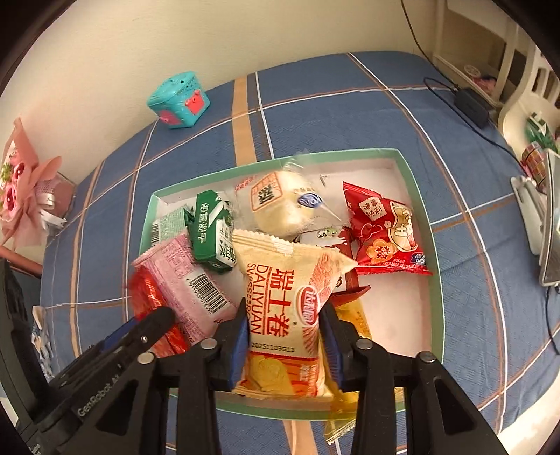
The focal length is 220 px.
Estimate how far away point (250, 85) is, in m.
0.304
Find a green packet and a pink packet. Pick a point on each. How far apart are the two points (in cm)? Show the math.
Green packet: pixel (210, 228), depth ≈ 17.6 cm
Pink packet: pixel (186, 277), depth ≈ 16.0 cm
Difference in the image plane ≈ 4.4 cm
Depth difference = 17.6 - 16.0 = 1.6 cm
Total distance = √(difference in the image plane² + depth difference²) = √(4.4² + 1.6²) = 4.7 cm
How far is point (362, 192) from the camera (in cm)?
15.9
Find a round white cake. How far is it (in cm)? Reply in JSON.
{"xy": [280, 207], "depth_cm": 15.8}
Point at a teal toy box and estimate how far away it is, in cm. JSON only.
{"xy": [179, 102], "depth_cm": 25.3}
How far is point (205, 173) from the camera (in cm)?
25.3
